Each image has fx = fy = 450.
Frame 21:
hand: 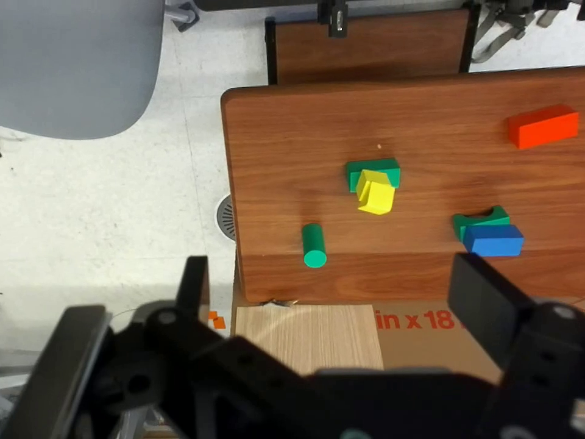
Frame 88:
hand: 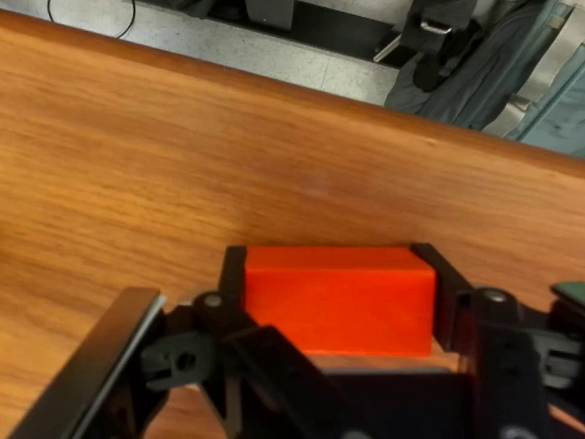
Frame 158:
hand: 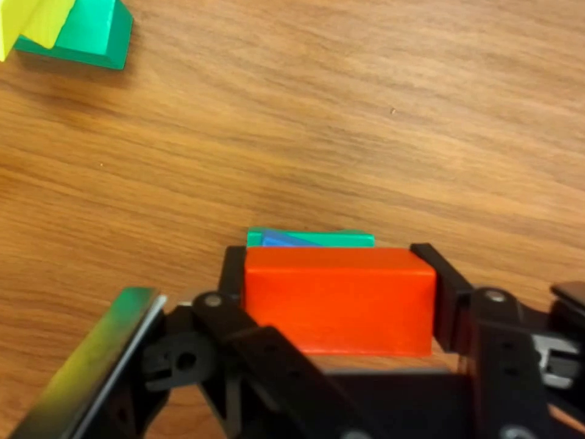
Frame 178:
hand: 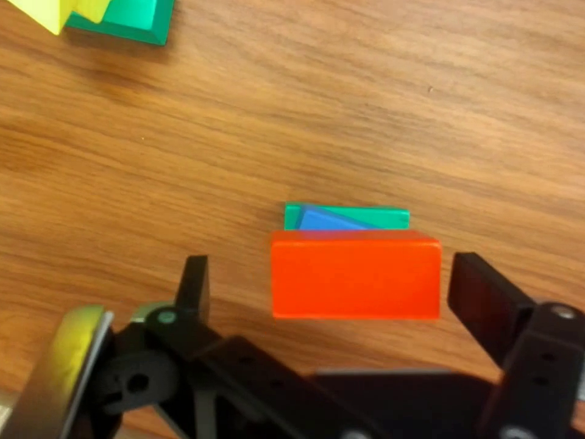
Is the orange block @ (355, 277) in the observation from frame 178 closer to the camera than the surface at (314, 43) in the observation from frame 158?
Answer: yes
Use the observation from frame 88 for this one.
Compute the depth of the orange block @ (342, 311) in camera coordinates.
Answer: approximately 0.148 metres
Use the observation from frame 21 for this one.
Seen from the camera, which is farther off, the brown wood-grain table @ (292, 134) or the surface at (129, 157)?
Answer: the surface at (129, 157)
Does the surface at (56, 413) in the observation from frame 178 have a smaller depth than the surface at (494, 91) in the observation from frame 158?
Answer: yes
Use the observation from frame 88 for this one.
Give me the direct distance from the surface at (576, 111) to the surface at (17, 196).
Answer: approximately 0.733 metres
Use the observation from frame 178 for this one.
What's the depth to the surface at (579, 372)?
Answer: approximately 0.092 metres
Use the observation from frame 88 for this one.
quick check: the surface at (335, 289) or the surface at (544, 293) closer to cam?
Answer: the surface at (335, 289)
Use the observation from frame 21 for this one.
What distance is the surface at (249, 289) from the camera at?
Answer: approximately 0.702 metres
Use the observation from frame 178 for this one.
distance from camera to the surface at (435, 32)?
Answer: approximately 0.242 metres
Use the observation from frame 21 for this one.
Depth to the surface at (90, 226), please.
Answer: approximately 1.592 metres
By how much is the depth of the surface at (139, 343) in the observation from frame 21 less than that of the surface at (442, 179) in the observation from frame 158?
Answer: 0.138 metres
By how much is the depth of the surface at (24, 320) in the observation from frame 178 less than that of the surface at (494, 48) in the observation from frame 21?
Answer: 1.075 metres
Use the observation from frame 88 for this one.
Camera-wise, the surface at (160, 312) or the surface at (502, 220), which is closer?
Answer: the surface at (160, 312)
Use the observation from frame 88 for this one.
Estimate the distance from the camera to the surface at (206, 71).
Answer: approximately 0.165 metres
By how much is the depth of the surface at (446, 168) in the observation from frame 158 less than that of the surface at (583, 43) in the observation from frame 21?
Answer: 1.127 metres
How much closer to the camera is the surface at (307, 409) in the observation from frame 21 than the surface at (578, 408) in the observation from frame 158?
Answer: 0.045 metres
